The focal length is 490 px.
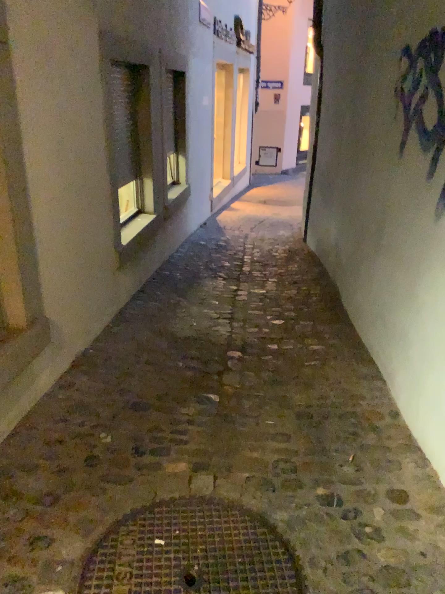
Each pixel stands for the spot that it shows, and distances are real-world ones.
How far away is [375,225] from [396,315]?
29.6 inches

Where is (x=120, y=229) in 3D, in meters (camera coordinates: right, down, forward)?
(-0.72, -0.44, 3.51)

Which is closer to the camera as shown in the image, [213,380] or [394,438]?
[394,438]

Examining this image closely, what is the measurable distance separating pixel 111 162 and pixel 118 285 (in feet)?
2.76

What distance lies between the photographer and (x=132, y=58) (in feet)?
11.1

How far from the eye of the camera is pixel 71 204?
257cm

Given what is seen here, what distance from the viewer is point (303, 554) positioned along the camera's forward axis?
162cm

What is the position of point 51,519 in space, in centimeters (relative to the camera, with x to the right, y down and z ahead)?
(-59, 79, 170)

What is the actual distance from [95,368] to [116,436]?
607mm

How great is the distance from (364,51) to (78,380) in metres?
2.97

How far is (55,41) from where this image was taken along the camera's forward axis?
7.48 feet

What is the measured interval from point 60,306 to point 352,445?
156 centimetres

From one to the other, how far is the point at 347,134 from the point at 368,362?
6.82 ft

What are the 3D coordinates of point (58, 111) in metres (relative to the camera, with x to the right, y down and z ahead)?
(-0.78, -0.85, 2.34)

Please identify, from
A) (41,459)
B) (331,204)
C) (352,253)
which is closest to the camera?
(41,459)

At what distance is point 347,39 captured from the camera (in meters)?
4.04

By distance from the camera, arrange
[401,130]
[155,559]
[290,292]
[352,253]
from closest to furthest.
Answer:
1. [155,559]
2. [401,130]
3. [352,253]
4. [290,292]

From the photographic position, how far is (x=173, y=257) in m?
4.92

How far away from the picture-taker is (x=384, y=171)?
2922 millimetres

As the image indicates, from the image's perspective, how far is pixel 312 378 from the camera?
2.69m

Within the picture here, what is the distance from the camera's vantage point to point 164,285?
410 centimetres

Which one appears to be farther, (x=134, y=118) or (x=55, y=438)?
(x=134, y=118)
